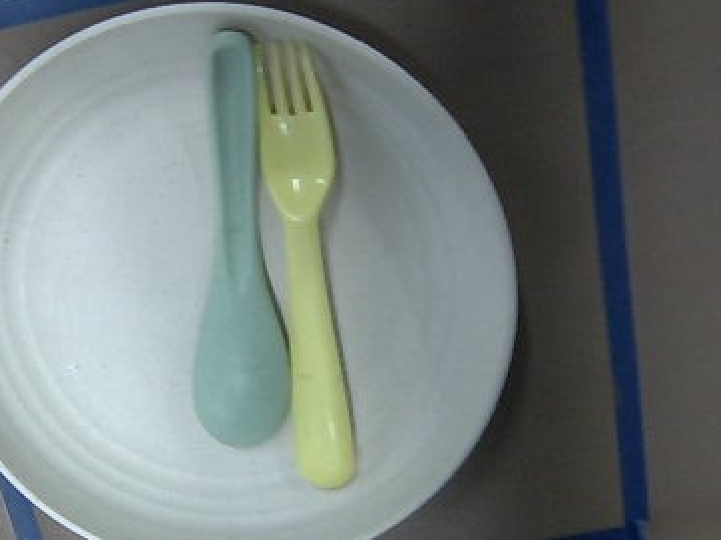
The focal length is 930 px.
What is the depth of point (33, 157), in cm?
31.0
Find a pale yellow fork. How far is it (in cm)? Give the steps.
Position in the image: (296, 129)
Edge pixels: (285, 43), (334, 486)
Size in pixels = √((334 - 285)² + (486 - 43)²) = 446 px
Real size ≈ 15.9 cm
Depth = focal length · real size / size in pixels = 930 · 15.9 / 446 = 33.2 cm
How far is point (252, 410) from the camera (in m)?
0.34
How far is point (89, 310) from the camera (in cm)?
33.1
